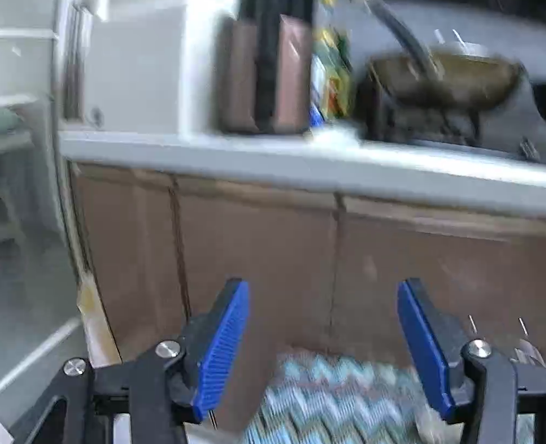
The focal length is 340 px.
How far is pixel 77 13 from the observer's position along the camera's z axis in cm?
62.4

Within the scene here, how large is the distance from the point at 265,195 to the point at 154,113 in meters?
0.220

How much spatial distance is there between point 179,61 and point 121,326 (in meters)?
0.591

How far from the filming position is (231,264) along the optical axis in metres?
0.523

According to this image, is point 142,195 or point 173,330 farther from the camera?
point 173,330

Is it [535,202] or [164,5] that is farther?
[164,5]

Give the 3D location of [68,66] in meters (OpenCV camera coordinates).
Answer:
(-0.544, -0.375, 0.673)

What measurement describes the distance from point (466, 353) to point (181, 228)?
0.503m

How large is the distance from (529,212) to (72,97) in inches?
38.61

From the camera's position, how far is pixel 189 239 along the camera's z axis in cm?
53.5

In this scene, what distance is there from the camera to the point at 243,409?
673 millimetres

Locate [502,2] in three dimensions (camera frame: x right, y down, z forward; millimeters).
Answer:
(597, -588, 591)

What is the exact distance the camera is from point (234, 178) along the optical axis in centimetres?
46.2

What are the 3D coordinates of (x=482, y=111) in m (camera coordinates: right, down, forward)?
(0.414, -0.218, 0.543)

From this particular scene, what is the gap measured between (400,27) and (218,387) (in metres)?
0.444

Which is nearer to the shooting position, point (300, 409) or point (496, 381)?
point (496, 381)

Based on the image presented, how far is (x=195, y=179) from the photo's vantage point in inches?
19.33

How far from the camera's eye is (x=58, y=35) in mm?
634

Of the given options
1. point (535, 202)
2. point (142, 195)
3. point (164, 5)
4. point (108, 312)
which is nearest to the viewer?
point (535, 202)

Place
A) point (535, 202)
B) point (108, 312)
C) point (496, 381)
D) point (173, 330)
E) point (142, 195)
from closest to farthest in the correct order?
1. point (496, 381)
2. point (535, 202)
3. point (142, 195)
4. point (173, 330)
5. point (108, 312)

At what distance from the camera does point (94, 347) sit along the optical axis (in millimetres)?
804

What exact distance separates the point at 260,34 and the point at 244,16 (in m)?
0.095

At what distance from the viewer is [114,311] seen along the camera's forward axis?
0.695m
